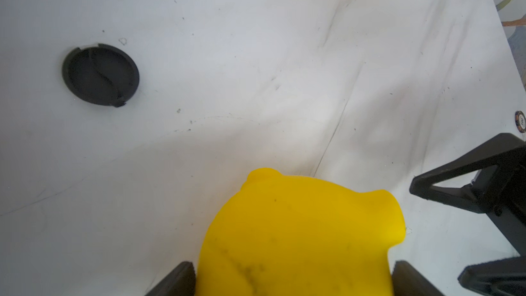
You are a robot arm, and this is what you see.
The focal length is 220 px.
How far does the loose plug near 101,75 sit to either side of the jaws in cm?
left by 11.6 centimeters

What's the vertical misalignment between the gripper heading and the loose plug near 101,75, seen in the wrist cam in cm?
up by 6.9 centimeters

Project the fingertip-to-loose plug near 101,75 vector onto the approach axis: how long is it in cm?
approx. 7.3 centimeters

